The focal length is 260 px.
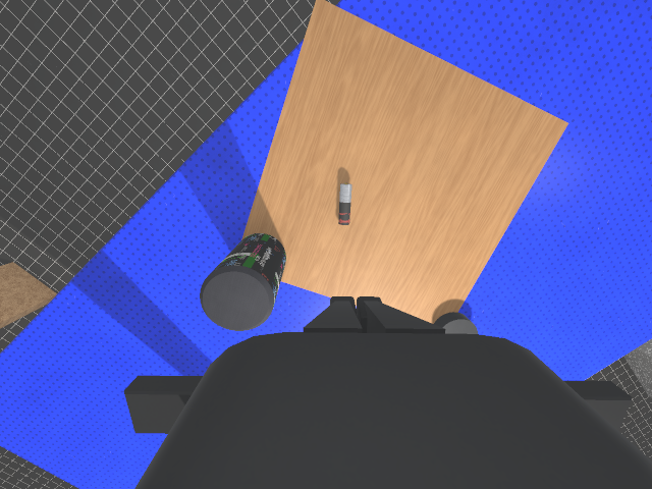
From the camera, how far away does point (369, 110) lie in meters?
0.304

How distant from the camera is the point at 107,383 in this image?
1.299 ft

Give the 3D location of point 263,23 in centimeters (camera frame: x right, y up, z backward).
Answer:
(-21.3, 75.1, -89.1)

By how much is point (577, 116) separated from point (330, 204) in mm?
317

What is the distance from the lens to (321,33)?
0.919ft

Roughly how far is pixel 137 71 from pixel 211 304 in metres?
1.099

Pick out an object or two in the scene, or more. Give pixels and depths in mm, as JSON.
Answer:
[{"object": "battery", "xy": [344, 204], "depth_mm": 320}, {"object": "can", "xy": [245, 283], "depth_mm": 228}, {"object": "cap", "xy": [456, 324], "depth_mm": 371}]

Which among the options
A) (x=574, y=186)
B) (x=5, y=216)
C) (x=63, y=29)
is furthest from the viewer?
(x=5, y=216)

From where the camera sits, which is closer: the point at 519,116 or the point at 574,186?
the point at 519,116

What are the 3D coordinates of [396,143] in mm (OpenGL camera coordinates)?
(85, 122, -316)

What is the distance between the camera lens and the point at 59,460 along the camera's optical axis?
435mm

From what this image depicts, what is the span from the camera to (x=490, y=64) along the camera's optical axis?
0.297 meters

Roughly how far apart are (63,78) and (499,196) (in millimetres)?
1372

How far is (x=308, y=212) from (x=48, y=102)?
4.004ft

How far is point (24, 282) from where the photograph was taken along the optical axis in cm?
106.5

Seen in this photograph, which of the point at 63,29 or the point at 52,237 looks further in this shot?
the point at 52,237

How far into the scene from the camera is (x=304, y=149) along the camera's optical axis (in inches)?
12.31

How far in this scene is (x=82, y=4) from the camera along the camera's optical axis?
853 mm
